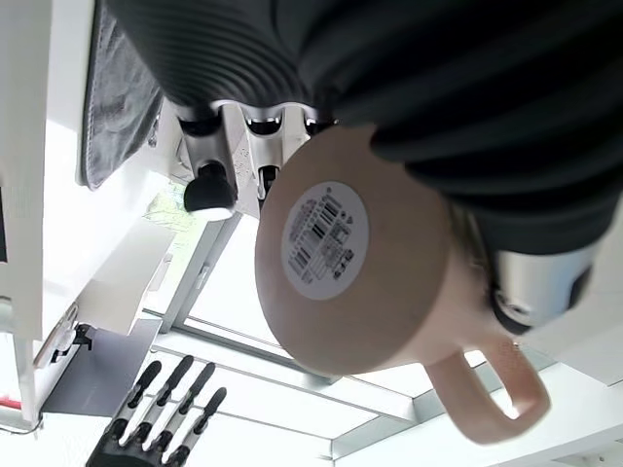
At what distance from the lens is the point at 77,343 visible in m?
0.85

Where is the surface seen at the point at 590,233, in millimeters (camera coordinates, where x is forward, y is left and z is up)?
(61, -54, 3)

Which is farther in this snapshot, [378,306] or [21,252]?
[21,252]

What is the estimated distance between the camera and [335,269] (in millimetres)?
95

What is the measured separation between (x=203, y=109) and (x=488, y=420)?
129 mm

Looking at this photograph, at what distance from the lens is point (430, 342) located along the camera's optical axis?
8.3 centimetres

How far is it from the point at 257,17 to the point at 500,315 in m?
0.10

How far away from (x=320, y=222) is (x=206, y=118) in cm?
5.3

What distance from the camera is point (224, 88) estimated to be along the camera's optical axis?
0.09m

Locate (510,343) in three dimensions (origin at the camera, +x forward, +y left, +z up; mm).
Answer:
(104, -65, -32)

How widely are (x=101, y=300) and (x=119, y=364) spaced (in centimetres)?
26.8

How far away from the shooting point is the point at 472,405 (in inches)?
3.49

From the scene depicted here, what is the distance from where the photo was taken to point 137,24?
6.9cm

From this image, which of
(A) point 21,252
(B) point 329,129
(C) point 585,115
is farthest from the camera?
(A) point 21,252

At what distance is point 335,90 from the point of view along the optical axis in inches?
2.65

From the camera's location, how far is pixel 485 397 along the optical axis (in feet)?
0.29

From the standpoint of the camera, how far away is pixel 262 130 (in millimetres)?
132

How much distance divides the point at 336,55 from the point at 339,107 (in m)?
0.01

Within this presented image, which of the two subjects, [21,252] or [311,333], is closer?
[311,333]

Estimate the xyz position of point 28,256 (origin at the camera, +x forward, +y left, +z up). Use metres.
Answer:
(0.357, 0.339, -0.006)

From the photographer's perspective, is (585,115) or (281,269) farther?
(281,269)

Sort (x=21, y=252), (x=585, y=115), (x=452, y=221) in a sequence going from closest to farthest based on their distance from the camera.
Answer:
(x=585, y=115) < (x=452, y=221) < (x=21, y=252)

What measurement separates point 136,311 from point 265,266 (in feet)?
2.66
